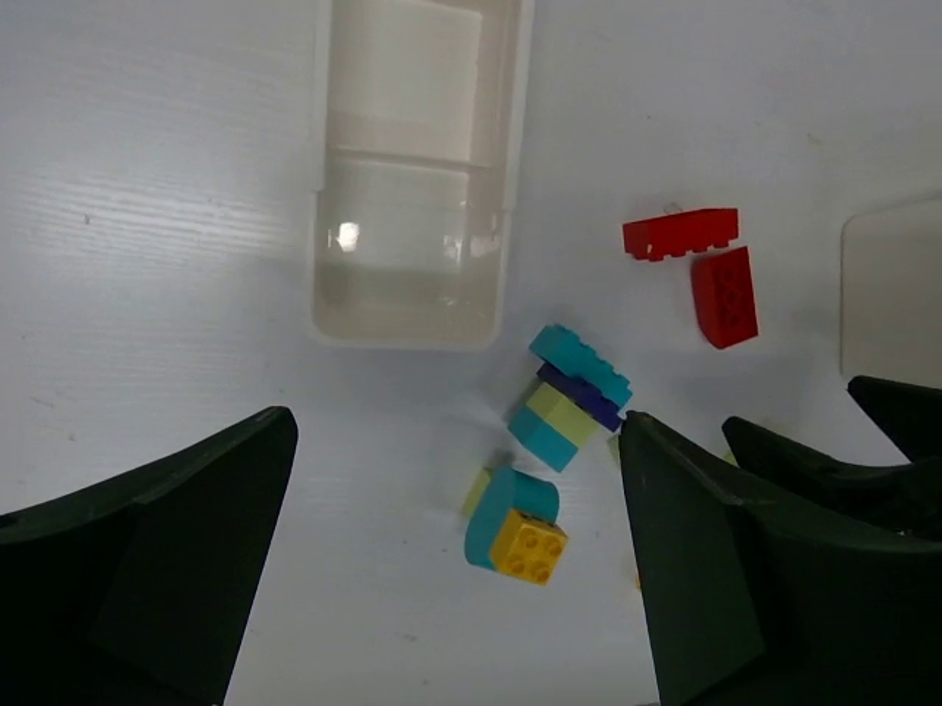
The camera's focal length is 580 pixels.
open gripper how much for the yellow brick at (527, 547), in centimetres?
3.7 cm
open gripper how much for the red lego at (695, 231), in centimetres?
2.5 cm
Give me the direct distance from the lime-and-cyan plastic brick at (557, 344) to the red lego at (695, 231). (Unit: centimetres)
11.1 cm
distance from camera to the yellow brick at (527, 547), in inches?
12.3 in
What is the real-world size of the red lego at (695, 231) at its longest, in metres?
0.071 m
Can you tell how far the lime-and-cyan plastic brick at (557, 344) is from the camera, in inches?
13.6 in
